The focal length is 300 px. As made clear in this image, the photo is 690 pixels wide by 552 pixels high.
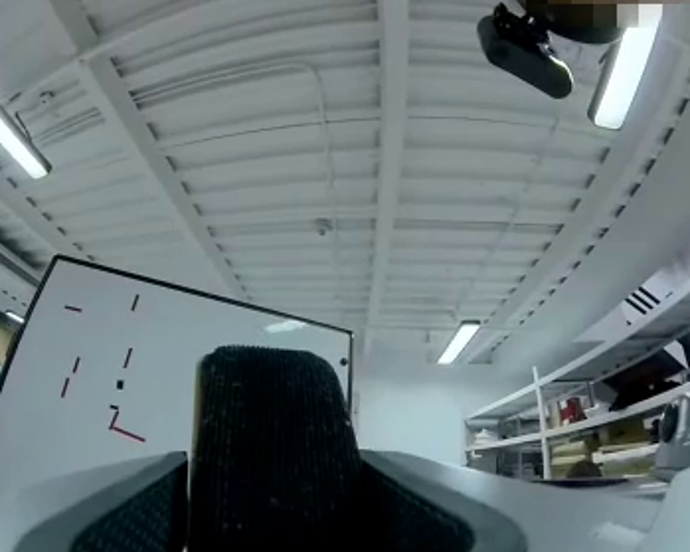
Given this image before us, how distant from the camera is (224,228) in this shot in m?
2.543

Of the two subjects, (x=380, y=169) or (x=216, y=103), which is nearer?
(x=216, y=103)

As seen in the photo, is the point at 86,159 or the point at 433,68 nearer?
the point at 433,68

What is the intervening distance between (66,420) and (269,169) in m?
1.912

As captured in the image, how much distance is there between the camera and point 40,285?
68.8 centimetres

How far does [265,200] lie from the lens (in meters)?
2.294

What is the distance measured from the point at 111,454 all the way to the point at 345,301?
314.3 cm

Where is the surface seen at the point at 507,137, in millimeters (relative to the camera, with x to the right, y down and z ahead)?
(1047, -878, 1814)

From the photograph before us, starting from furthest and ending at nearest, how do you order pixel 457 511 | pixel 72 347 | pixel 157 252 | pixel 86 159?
pixel 157 252, pixel 86 159, pixel 72 347, pixel 457 511

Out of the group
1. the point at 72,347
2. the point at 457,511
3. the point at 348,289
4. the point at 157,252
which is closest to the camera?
the point at 457,511

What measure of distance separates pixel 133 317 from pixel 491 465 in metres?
3.035

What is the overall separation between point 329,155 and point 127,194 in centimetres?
172.9

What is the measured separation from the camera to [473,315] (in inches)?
151.18

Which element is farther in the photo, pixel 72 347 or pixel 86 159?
pixel 86 159

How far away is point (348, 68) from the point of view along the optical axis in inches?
58.80

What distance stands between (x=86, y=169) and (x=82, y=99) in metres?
0.666

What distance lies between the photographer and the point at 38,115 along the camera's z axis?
4.338 feet

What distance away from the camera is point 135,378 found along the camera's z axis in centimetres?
73.6

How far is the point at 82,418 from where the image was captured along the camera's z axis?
592 mm

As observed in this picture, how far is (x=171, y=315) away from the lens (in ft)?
2.936

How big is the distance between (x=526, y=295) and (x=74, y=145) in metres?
4.368

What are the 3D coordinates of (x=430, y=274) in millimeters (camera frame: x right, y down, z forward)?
(872, -27, 3123)

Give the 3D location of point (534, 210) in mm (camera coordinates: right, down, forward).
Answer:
(1527, -536, 2315)
